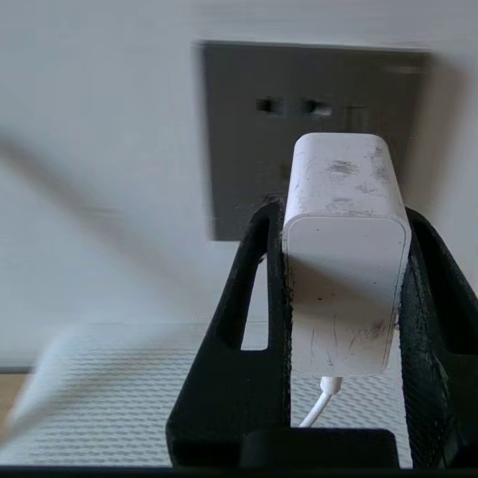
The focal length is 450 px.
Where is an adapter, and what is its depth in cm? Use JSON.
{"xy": [346, 259], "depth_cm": 10.5}
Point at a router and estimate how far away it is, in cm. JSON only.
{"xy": [134, 382], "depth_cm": 21.3}
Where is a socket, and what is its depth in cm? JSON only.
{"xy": [313, 122], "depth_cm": 18.5}
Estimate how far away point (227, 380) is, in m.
0.075
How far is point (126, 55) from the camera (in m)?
0.171
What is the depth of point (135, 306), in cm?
24.3
